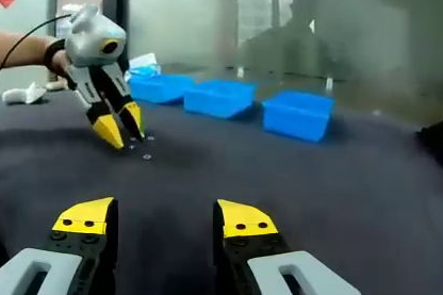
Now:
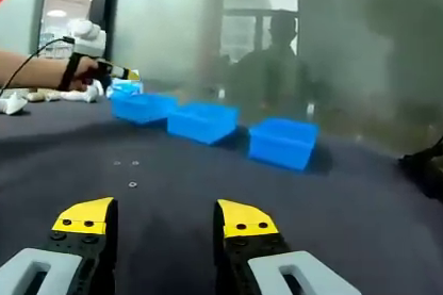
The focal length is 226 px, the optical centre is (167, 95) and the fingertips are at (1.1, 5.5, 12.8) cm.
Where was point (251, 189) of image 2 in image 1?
[266, 164]
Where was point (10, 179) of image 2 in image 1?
[27, 166]
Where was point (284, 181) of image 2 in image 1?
[299, 154]
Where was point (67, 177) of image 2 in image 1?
[82, 159]
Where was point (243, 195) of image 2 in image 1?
[256, 173]
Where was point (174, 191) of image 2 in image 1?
[187, 163]
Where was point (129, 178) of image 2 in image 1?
[144, 152]
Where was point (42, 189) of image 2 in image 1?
[58, 174]
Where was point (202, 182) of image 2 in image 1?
[216, 154]
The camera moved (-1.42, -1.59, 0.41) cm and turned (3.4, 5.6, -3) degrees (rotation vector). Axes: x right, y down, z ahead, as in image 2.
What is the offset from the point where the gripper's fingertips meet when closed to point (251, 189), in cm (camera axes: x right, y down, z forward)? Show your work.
In image 1: (266, 164)
Lens distortion: too large to triangulate
Estimated depth ≈ 27.0 cm
Right of the camera ≈ 11.4 cm
Down from the camera ≈ 12.6 cm
Offset = (right, down, depth) − fingertips = (11.4, 12.6, 27.0) − (1.1, 5.5, 12.8) = (10.3, 7.1, 14.2) cm
Would the fingertips close on that exact spot? no
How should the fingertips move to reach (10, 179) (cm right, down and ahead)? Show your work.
In image 1: (27, 166)
Lens distortion: too large to triangulate
Estimated depth ≈ 22.1 cm
Right of the camera ≈ -20.0 cm
Down from the camera ≈ 10.7 cm
Offset = (right, down, depth) − fingertips = (-20.0, 10.7, 22.1) − (1.1, 5.5, 12.8) = (-21.1, 5.2, 9.3) cm
Would the fingertips close on that exact spot? no
